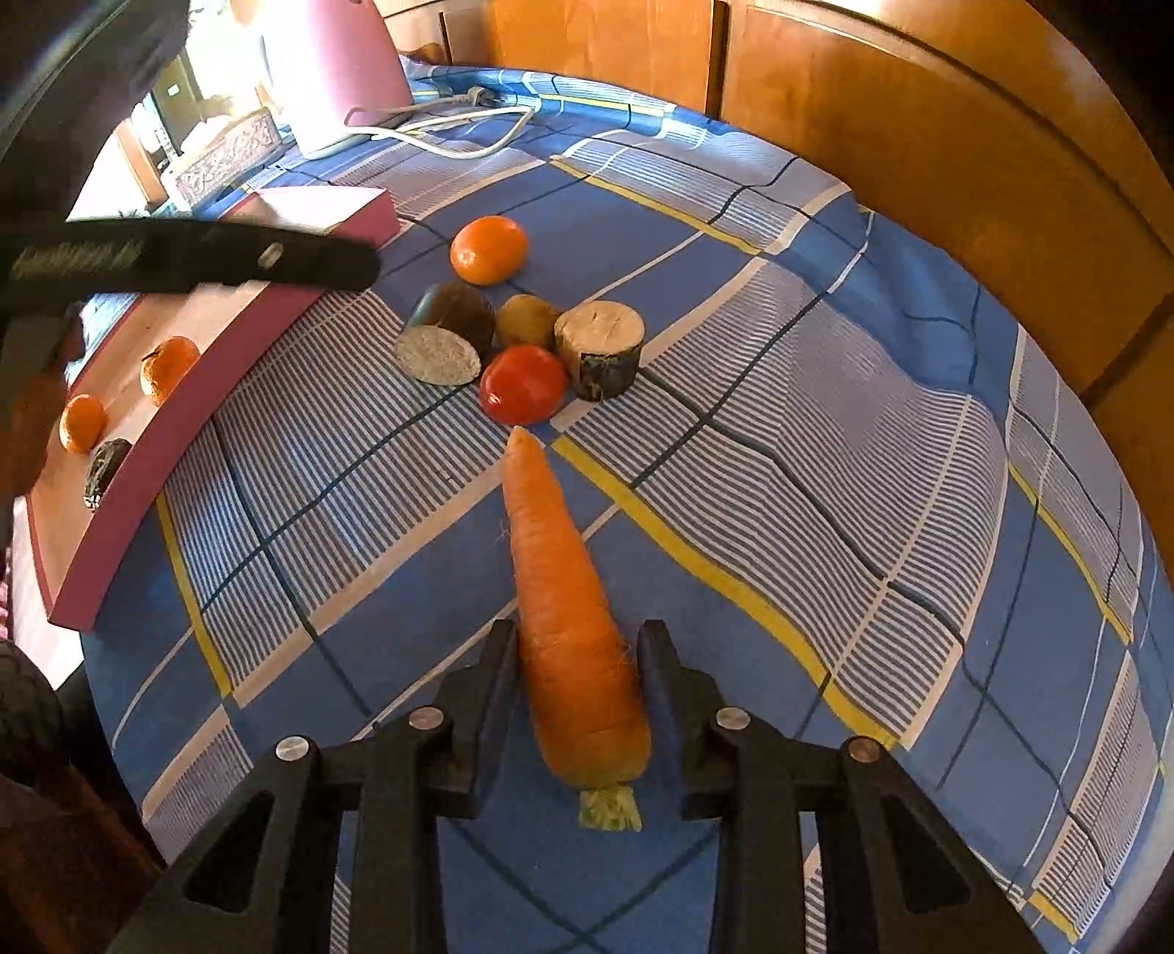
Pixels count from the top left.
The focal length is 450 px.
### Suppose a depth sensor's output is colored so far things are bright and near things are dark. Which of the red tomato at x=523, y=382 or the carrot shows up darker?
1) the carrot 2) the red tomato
1) the carrot

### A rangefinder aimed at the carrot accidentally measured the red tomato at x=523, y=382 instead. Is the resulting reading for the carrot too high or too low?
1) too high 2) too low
1) too high

